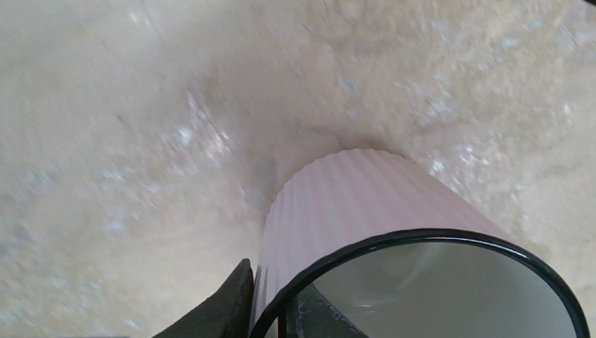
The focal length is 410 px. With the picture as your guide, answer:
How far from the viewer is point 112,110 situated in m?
0.172

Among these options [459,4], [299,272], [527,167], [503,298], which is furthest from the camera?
[527,167]

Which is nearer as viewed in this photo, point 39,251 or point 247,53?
point 247,53

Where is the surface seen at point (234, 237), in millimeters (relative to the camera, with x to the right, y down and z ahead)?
(-30, 33, 191)

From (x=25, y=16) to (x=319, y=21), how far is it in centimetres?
11.6

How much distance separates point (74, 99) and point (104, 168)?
3.1 cm

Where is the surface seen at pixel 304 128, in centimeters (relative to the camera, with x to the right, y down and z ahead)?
(0.3, -1.7, 17.8)

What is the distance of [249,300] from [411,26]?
0.126 meters

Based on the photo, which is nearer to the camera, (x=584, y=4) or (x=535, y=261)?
(x=535, y=261)

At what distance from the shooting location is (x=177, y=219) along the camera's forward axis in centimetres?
18.8

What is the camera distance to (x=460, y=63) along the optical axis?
17.3 centimetres

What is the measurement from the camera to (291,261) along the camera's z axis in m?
0.101

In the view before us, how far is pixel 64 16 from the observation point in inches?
6.36

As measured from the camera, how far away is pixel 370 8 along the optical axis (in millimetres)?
165

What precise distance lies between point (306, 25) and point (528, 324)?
0.431 ft

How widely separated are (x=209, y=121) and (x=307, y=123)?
0.138ft

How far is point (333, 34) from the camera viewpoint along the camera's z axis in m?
0.167

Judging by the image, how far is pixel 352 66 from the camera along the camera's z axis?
0.171 metres

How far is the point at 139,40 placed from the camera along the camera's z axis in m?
0.165

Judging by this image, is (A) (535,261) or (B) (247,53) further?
(B) (247,53)

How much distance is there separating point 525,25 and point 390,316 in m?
0.133

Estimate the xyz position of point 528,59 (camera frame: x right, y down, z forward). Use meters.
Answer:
(0.097, -0.046, 0.173)

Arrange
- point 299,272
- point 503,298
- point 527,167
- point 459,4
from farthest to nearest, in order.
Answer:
point 527,167 > point 459,4 > point 503,298 > point 299,272
